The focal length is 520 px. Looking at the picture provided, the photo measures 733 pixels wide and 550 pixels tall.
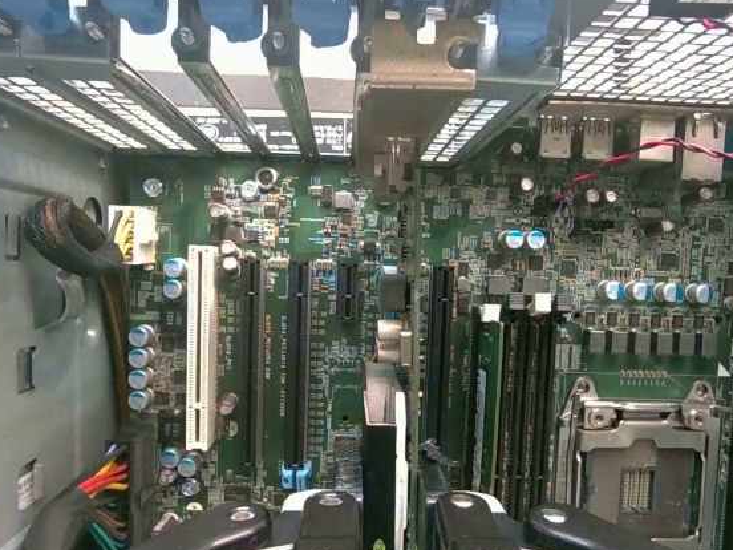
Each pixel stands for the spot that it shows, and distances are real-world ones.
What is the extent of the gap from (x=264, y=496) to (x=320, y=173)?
0.478 feet

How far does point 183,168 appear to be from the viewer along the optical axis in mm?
226

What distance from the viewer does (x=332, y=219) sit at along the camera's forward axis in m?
0.230

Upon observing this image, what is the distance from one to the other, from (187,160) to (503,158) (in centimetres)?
13.7

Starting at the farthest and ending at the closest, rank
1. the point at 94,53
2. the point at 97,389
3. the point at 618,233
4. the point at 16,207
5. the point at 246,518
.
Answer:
the point at 618,233
the point at 97,389
the point at 16,207
the point at 94,53
the point at 246,518

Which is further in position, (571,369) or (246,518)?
(571,369)

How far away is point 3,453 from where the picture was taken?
0.156 metres

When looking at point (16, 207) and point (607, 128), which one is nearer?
point (16, 207)

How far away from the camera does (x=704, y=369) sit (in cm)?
23.7

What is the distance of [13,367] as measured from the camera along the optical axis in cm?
16.1

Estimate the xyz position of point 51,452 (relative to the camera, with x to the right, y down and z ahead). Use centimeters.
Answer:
(-11.2, 6.3, 18.1)

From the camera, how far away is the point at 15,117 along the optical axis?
15.9cm

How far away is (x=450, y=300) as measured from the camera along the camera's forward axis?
0.226m

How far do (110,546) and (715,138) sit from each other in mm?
284

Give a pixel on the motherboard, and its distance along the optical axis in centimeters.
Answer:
[324, 237], 23.0 centimeters

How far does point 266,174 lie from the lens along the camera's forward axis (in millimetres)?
228

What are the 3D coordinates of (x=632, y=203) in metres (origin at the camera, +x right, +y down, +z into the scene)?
(0.118, -0.032, 0.233)

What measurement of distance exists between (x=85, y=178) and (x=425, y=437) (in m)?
0.176
